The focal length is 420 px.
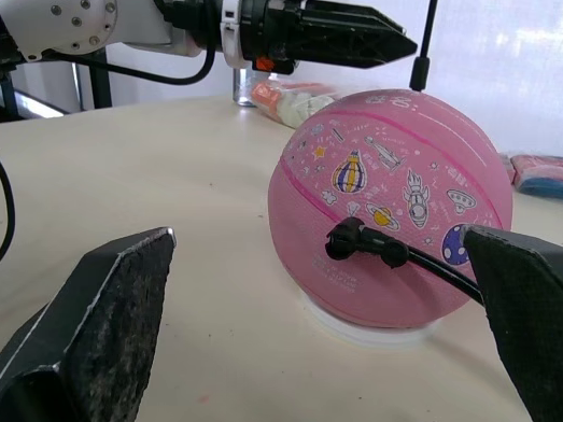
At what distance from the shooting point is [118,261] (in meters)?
0.072

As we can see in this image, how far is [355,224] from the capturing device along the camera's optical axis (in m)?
0.234

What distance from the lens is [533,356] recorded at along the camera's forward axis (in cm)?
7.5

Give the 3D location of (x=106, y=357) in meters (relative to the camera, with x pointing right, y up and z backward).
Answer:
(-0.028, -0.023, -0.065)

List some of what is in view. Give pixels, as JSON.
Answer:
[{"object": "needle", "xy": [355, 240]}]

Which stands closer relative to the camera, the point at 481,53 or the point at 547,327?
the point at 547,327

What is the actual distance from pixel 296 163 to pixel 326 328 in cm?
12.9

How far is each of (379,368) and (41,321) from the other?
0.854 feet

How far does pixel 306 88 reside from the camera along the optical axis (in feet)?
2.725

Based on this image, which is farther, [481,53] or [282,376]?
[481,53]

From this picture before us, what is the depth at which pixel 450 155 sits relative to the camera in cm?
24.3

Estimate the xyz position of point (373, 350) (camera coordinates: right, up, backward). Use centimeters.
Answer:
(6.6, -10.0, -29.8)

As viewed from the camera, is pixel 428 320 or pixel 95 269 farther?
pixel 428 320

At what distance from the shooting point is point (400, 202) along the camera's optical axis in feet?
0.780

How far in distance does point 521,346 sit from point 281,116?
2.444ft

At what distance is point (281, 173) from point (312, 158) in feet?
0.096

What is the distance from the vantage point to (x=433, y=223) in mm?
236

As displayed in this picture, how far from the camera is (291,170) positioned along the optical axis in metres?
0.280
